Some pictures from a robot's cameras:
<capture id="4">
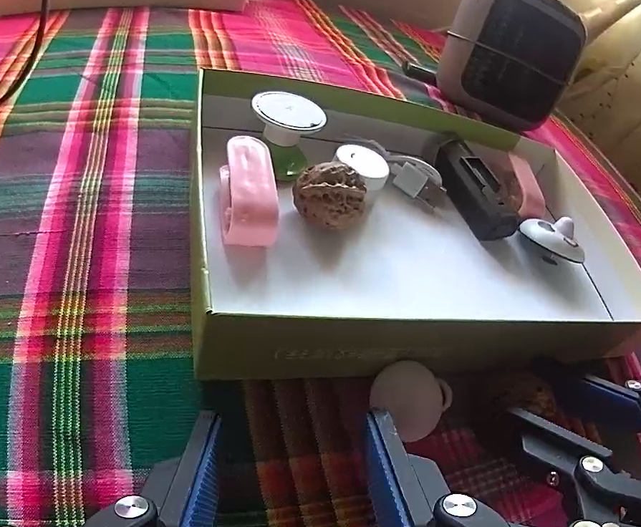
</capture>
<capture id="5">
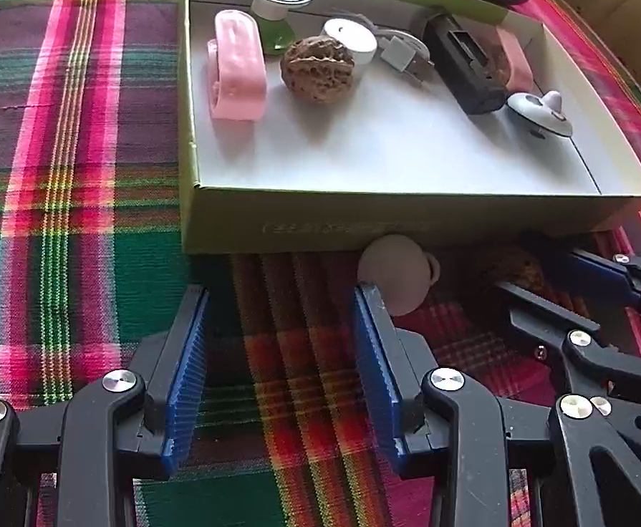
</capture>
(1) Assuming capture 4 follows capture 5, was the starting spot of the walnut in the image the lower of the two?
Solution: no
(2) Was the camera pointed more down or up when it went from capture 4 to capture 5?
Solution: down
